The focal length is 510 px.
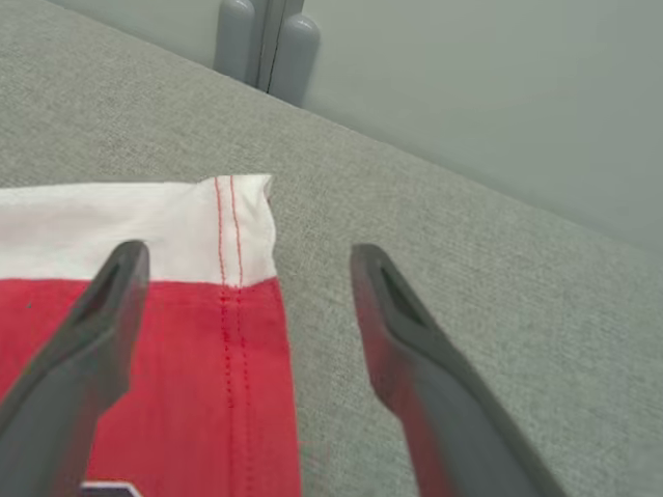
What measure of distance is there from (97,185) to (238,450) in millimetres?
110

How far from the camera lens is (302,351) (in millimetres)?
184

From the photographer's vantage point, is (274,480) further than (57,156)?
No

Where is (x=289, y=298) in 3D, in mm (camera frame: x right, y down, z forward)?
(-16, 19, 194)

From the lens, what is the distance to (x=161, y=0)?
51.2cm

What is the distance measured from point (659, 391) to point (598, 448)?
44 mm

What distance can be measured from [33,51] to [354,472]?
0.24m

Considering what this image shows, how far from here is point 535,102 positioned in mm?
492

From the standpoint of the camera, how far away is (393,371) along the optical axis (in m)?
0.09

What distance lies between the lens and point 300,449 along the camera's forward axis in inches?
6.44

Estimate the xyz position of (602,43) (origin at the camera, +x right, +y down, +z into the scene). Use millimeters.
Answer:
(211, -163, 437)

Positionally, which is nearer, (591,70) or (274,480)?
(274,480)

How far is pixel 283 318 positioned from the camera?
0.18 meters

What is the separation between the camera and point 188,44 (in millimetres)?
545

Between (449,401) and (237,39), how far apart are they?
52.1 centimetres

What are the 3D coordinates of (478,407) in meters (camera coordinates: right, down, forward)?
(0.020, 0.022, 0.079)

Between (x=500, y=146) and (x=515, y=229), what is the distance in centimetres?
30.8

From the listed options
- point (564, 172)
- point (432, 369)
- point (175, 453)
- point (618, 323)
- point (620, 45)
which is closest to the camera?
point (432, 369)

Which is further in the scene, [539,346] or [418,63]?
[418,63]

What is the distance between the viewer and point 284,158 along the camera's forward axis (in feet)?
0.78

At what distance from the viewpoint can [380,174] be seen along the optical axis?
25.1 centimetres

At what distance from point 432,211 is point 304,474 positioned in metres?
0.13

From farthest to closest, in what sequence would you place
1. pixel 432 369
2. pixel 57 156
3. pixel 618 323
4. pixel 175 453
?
pixel 618 323 > pixel 57 156 > pixel 175 453 > pixel 432 369
